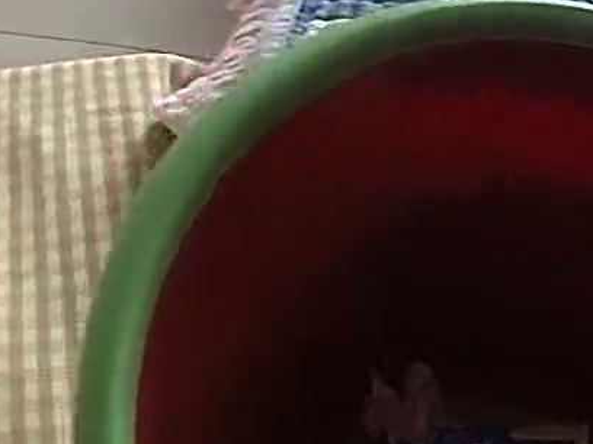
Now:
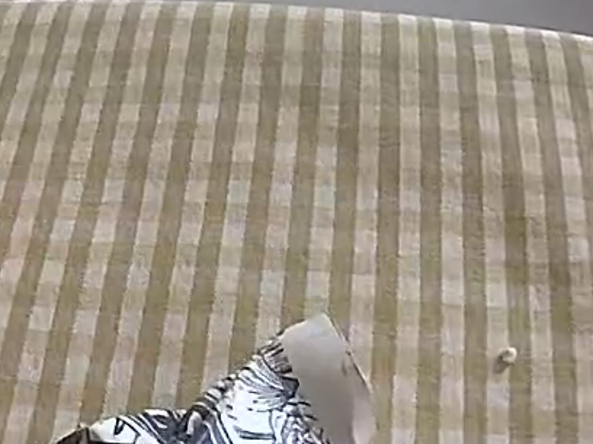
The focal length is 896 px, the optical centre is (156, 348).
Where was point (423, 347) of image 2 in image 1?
out of view
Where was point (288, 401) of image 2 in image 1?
out of view
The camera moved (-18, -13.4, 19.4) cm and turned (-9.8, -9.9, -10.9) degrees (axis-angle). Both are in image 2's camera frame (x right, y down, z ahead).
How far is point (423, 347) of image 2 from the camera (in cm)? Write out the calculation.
In image 1: out of view, so can't triangulate
Depth by eye ≈ 18.9 cm
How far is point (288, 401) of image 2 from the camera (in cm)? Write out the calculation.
In image 1: out of view, so can't triangulate
Depth by eye ≈ 14.6 cm
